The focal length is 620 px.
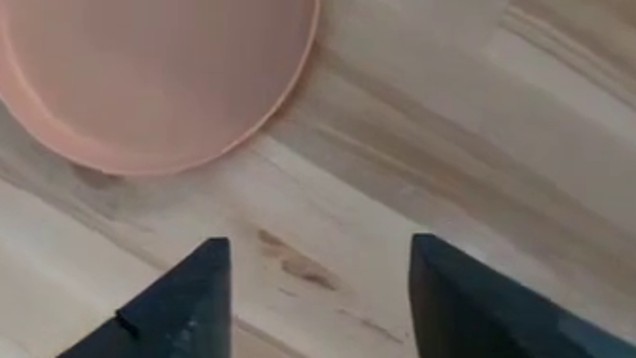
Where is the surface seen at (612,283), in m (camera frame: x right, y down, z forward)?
(0.144, 0.051, 0.317)

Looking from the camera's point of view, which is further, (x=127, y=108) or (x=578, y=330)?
(x=127, y=108)

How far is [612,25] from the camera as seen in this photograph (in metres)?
0.306

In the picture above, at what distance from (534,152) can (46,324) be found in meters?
0.280

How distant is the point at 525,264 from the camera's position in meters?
0.319

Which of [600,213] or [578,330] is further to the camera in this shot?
[600,213]

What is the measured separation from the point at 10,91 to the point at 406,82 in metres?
0.212

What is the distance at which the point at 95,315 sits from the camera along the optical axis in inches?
13.30

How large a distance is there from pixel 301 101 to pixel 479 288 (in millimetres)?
242

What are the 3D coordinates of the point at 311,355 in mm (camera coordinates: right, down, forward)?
(-4, 93, 331)

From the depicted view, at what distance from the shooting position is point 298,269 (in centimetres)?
32.8

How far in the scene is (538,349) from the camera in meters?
0.069

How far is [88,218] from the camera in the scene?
13.12 inches

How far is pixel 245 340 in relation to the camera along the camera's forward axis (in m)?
0.333

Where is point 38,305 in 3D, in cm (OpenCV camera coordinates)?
(-15.9, 7.2, 34.0)

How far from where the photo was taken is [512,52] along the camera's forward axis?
1.020 ft

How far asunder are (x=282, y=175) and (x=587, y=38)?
0.538 ft

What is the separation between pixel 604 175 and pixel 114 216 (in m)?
0.254

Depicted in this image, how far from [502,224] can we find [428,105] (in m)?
0.070

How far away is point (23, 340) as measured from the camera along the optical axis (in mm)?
342

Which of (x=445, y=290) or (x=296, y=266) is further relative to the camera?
(x=296, y=266)
